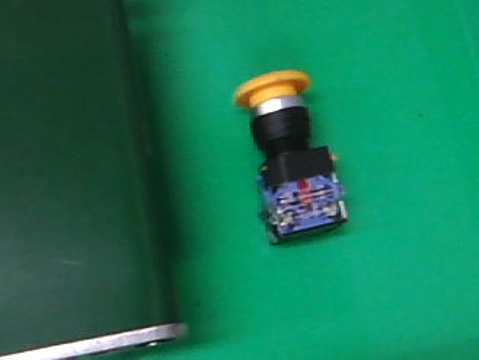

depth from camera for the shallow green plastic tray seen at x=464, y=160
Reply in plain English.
Judging by eye, the shallow green plastic tray seen at x=464, y=160 is 38 centimeters from the camera.
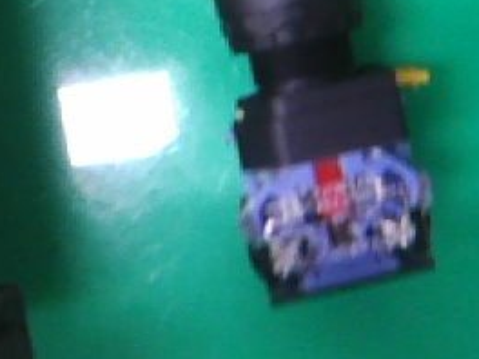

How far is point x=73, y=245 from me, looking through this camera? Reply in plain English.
The image puts point x=73, y=245 at a depth of 20 centimeters.
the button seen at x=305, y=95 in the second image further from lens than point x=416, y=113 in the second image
no
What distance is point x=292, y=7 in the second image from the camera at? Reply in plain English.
From the lens, point x=292, y=7 in the second image is about 17 centimeters away.
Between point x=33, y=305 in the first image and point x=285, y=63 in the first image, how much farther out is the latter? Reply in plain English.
The extra depth of point x=285, y=63 in the first image over point x=33, y=305 in the first image is 12 centimeters.
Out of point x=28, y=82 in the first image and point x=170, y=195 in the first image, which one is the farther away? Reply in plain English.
Of the two, point x=28, y=82 in the first image and point x=170, y=195 in the first image, the farther is point x=170, y=195 in the first image.
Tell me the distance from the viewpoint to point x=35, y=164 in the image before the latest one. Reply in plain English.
From the lens, point x=35, y=164 in the image before the latest one is about 28 centimeters away.
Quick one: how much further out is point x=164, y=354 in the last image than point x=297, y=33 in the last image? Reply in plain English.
Seen from the camera, point x=164, y=354 in the last image lies further off than point x=297, y=33 in the last image by about 3 centimeters.
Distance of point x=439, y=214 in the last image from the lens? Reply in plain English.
The range from the camera to point x=439, y=214 in the last image is 20 centimeters.
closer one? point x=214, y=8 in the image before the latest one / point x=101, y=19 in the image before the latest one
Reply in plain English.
The nearer to the camera, of point x=214, y=8 in the image before the latest one and point x=101, y=19 in the image before the latest one, is point x=101, y=19 in the image before the latest one.
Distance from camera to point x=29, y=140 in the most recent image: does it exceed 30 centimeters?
no
